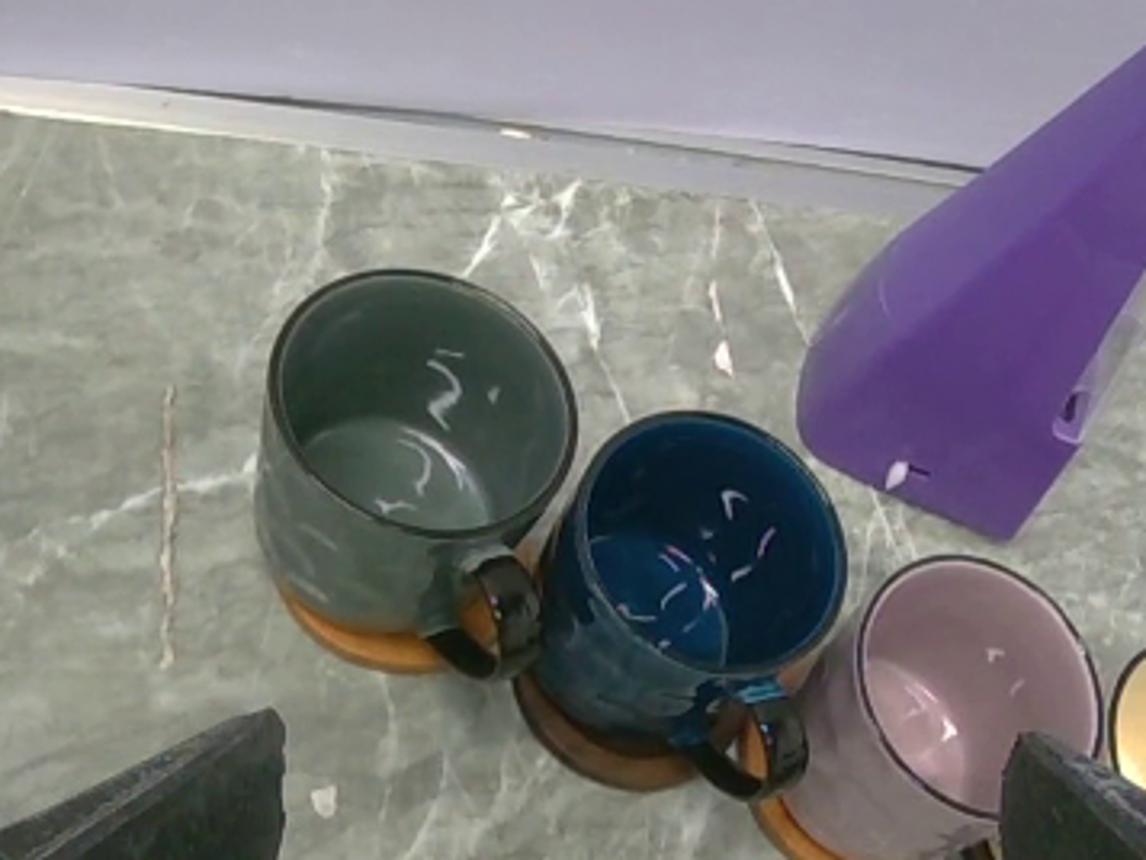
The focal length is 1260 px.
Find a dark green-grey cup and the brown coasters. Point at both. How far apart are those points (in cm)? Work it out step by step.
Dark green-grey cup: at (412, 434), depth ≈ 43.6 cm
Brown coasters: at (351, 643), depth ≈ 41.8 cm
Difference in the image plane ≈ 7.4 cm
Depth difference = 43.6 - 41.8 = 1.8 cm
Distance = √(difference in the image plane² + depth difference²) = √(7.4² + 1.8²) = 7.6 cm
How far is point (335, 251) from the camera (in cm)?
48.9
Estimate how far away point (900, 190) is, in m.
0.63
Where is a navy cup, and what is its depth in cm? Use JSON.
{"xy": [701, 572], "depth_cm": 44.8}
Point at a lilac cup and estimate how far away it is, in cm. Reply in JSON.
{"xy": [967, 710], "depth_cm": 45.5}
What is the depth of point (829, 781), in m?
0.41
